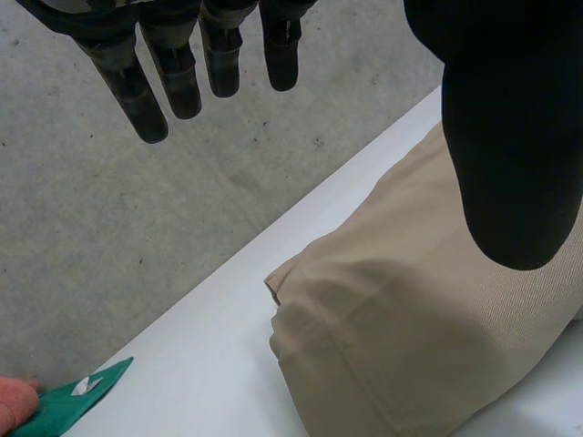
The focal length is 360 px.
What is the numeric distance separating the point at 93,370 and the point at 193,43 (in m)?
0.608

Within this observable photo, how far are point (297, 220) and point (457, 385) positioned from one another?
0.467 meters

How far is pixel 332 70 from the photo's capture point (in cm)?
76.4

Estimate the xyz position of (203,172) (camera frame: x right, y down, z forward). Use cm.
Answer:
(-16.6, -9.2, 67.0)

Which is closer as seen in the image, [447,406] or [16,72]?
[447,406]

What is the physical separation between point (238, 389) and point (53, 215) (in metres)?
0.475

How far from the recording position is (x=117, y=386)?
1.569ft

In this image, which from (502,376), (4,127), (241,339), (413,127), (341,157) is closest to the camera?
(502,376)

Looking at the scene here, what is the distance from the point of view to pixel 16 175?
56.1cm

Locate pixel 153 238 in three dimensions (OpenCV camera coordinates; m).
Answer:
(-0.249, 0.030, 0.640)

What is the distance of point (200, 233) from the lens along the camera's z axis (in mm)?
672

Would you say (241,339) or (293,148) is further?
(293,148)

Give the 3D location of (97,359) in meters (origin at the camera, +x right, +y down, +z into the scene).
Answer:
(-0.337, 0.238, 0.612)

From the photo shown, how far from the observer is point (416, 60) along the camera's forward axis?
84.8cm

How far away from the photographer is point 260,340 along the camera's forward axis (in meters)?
0.338

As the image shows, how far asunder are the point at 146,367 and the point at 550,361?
0.458 meters

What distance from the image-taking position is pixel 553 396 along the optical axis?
0.489 ft

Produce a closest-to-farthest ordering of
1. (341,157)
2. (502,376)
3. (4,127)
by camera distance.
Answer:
(502,376) < (4,127) < (341,157)

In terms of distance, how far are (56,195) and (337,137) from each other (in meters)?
0.540

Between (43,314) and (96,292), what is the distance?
8.3 centimetres

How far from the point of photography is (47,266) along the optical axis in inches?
22.86

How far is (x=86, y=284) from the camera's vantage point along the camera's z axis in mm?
602

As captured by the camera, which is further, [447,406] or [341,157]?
[341,157]
